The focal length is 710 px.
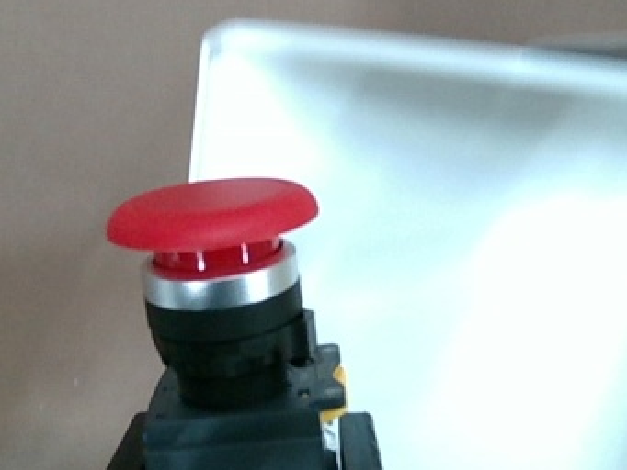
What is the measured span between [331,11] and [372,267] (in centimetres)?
13.9

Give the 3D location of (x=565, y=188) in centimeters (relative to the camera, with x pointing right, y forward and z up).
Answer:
(10.4, 29.6, 2.0)

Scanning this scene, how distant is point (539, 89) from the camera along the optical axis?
28.6 centimetres

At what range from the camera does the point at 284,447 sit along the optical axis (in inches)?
5.38

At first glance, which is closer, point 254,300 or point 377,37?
point 254,300

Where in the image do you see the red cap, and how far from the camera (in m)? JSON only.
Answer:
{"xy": [212, 213], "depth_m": 0.135}

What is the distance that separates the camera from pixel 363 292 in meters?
0.30

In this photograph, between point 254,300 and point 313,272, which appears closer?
point 254,300

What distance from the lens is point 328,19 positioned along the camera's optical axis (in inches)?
13.92

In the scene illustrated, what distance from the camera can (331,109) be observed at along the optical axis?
28.6 centimetres

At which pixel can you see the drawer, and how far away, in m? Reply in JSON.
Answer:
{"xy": [515, 300], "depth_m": 0.306}

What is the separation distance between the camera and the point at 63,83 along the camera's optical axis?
1.171ft

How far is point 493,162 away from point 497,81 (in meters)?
0.03

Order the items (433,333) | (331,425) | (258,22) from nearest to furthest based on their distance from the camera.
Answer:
(331,425)
(433,333)
(258,22)

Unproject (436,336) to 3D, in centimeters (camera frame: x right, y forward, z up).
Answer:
(5.2, 30.5, -4.3)

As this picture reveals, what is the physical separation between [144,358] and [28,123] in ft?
0.46

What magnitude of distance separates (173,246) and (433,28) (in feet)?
0.86

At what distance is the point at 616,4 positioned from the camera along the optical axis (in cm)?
35.7

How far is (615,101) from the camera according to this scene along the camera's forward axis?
28.3 cm
